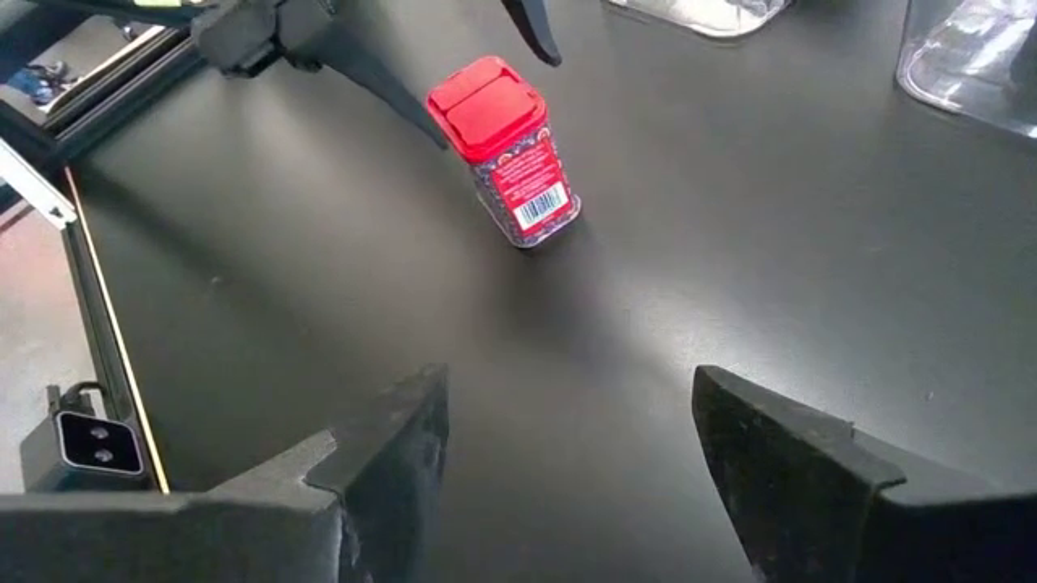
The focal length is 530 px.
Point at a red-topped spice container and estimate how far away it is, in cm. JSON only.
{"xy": [488, 107], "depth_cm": 26.0}
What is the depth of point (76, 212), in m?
0.512
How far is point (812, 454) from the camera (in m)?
0.068
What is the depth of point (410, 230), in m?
0.354
